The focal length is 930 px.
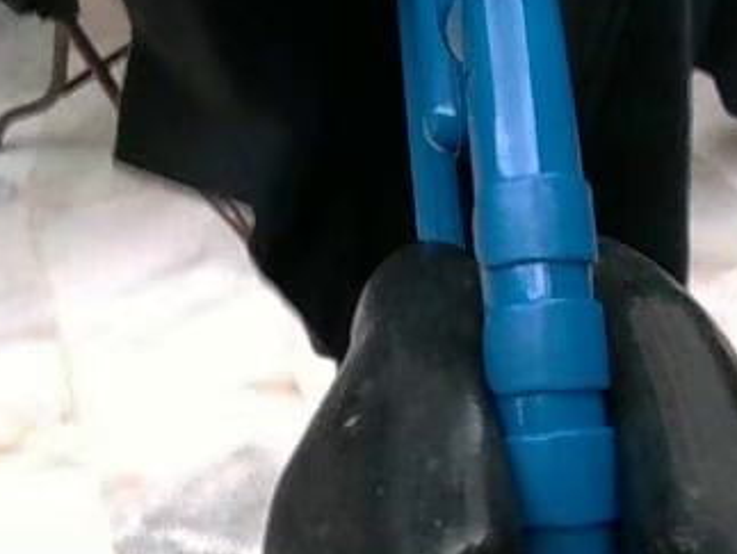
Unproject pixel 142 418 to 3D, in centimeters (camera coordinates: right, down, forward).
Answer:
(-25.3, 16.1, 106.1)

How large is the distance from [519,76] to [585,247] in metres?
0.015

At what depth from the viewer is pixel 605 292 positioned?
0.245ft

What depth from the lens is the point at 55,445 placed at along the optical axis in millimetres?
1049

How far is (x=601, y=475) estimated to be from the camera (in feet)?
0.204

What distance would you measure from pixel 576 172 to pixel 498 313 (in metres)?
0.013

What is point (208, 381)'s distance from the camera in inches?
42.91

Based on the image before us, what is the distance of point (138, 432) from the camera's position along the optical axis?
104.7 cm

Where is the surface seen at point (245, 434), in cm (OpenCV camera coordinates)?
(-13.4, 17.4, 102.3)

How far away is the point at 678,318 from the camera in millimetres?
71

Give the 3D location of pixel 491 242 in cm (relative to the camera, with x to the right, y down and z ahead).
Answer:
(0.9, -0.3, 6.9)

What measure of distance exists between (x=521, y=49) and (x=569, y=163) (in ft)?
0.033

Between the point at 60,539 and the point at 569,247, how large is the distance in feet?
3.219

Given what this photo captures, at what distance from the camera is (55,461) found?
1032 millimetres

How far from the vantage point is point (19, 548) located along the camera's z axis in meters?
0.950

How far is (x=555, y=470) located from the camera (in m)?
0.062
